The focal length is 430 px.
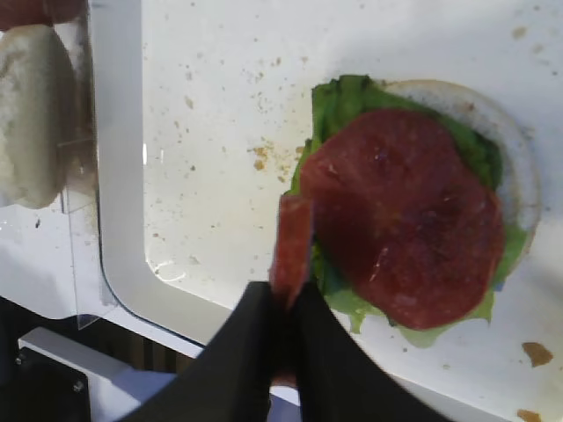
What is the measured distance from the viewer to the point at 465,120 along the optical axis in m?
0.151

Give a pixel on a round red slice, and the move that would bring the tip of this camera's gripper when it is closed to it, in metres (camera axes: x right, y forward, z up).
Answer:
(405, 215), offset (0.044, 0.036, 0.026)

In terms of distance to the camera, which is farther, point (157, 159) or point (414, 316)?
point (157, 159)

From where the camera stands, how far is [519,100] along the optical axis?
0.156 metres

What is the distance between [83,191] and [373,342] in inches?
7.44

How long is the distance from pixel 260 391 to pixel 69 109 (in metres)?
0.205

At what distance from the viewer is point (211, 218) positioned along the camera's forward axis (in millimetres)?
233

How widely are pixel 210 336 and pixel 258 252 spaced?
0.175 ft

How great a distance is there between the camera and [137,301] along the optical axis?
9.85 inches

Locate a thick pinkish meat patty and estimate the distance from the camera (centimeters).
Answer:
[292,242], 10.5 centimeters

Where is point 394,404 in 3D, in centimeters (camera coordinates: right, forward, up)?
(1.7, 6.6, -3.1)

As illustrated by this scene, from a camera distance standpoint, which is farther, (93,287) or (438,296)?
(93,287)

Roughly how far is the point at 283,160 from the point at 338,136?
4.7 cm

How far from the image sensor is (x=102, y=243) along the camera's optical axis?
23.7 cm

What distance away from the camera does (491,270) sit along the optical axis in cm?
14.7

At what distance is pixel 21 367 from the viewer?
40.0 cm

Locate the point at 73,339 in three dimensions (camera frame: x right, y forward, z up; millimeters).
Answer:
(-200, 412, -135)

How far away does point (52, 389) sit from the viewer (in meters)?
0.382

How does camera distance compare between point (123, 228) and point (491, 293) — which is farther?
point (123, 228)
